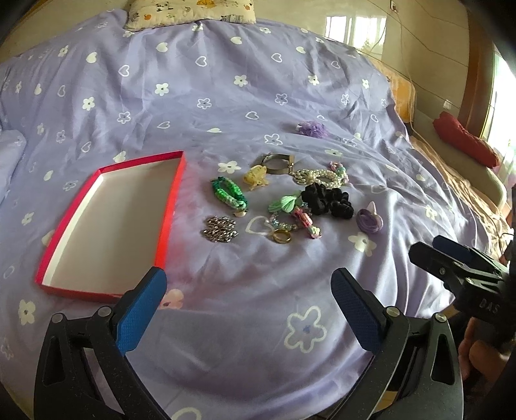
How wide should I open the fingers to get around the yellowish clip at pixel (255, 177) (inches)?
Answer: approximately 1.6 inches
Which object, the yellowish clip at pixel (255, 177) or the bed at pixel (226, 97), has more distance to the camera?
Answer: the bed
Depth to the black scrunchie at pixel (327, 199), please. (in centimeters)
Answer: approximately 29.0 centimeters
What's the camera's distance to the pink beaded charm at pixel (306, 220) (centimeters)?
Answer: approximately 25.0 centimeters
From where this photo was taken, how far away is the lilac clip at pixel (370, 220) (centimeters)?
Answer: approximately 24.5 centimeters
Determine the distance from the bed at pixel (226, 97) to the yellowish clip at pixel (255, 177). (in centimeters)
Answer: approximately 38.0 centimeters
